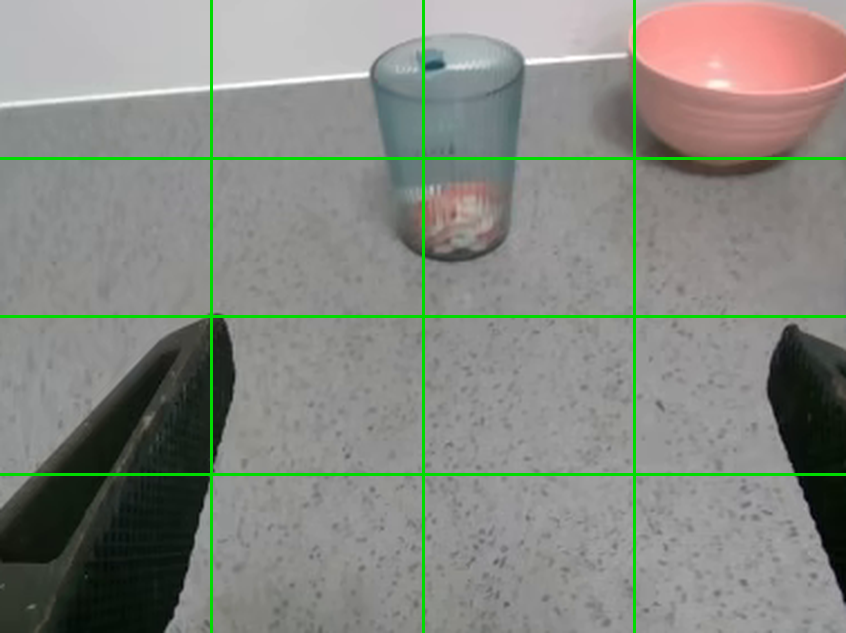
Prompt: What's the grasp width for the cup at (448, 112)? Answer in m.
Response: 0.075 meters

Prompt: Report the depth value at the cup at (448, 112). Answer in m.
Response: It's about 0.373 meters away.

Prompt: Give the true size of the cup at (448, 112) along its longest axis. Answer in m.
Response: Somewhere around 0.132 meters.

